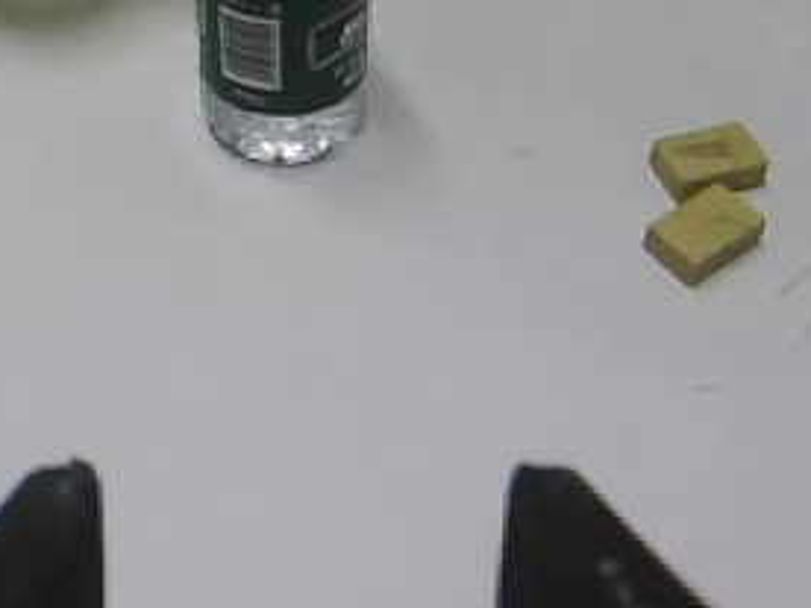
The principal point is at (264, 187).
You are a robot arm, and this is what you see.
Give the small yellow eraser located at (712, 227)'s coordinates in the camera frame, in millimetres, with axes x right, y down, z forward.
(141, 15, 457)
